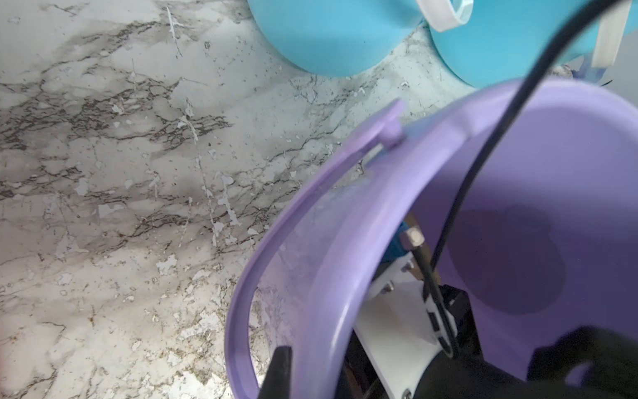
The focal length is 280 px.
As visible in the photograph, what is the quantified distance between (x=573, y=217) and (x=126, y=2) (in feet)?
1.16

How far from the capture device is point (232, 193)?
24.0 cm

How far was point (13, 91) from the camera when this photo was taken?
18.9cm

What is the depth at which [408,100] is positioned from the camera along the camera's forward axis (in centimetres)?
33.3

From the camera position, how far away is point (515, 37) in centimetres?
28.0

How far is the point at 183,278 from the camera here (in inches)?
8.48

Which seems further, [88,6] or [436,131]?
[88,6]

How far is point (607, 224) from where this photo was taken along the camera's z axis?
15.2 cm

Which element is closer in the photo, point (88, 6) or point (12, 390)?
point (12, 390)

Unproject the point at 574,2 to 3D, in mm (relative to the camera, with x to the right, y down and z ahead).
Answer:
(201, -146, 236)

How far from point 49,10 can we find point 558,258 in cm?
39.3

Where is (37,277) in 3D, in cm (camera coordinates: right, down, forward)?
(-19.6, 5.1, 18.0)

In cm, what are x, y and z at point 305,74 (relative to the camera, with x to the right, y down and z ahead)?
(-1.4, -11.9, 28.5)

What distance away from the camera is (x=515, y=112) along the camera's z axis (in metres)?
0.08

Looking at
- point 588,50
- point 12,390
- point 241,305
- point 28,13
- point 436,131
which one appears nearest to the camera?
point 436,131

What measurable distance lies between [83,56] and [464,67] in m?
0.38

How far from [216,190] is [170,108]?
0.08 metres

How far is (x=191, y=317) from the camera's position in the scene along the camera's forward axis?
0.21 m

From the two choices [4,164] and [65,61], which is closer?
[4,164]

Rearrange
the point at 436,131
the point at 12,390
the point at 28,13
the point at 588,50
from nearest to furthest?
the point at 436,131
the point at 12,390
the point at 28,13
the point at 588,50

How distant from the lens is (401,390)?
0.430 feet

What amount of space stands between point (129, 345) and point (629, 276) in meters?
0.31

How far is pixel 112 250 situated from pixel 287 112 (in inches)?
7.25
